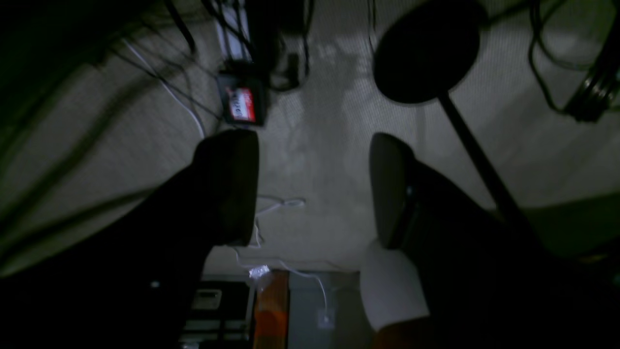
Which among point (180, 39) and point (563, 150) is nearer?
point (180, 39)

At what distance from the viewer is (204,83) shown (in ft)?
2.038

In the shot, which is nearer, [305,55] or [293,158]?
[305,55]

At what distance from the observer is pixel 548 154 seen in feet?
2.630

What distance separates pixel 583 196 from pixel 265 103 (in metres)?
1.188

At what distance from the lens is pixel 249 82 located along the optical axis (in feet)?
1.930

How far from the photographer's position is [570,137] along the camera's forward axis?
2.467 feet

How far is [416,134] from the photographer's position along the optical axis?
735mm

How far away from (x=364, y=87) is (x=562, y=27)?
410mm

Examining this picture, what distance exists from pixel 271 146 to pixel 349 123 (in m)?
0.230

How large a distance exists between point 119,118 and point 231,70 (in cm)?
34.7

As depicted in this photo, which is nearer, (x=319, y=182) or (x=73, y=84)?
(x=73, y=84)

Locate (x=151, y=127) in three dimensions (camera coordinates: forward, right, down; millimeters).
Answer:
(716, -428, -127)

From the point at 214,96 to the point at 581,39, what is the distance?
32.30 inches

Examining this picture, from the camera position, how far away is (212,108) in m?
0.675

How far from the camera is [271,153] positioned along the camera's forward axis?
31.24 inches

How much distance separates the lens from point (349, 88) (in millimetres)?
630

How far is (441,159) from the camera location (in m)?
0.812

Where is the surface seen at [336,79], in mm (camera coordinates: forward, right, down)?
(613, 61, -220)

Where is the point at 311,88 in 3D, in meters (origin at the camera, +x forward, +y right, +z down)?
(0.632, 0.002, -0.204)

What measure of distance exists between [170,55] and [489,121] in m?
0.806
